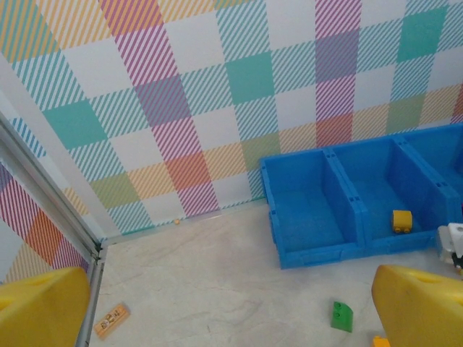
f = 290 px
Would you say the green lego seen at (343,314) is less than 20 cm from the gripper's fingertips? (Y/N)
N
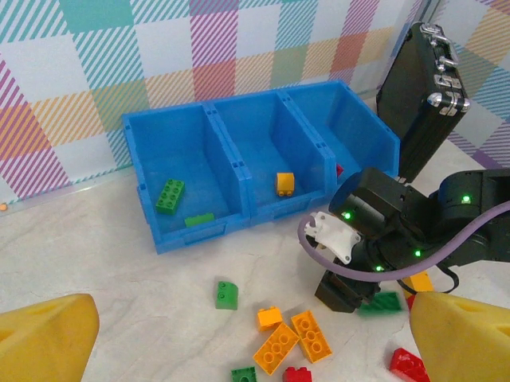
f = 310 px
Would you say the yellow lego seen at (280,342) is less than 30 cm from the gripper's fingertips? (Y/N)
N
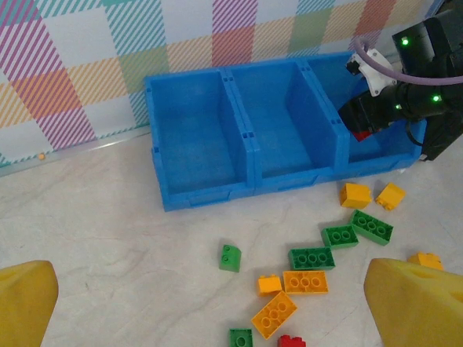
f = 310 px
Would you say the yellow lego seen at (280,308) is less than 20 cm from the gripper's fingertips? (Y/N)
N
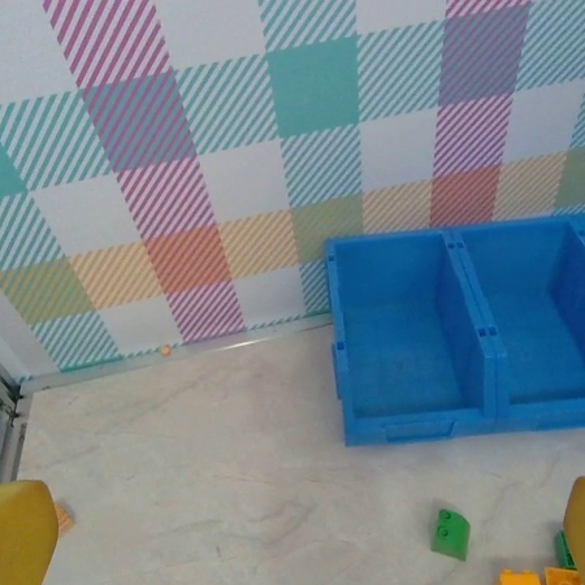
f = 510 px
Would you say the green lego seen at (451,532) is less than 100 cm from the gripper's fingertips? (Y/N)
Y
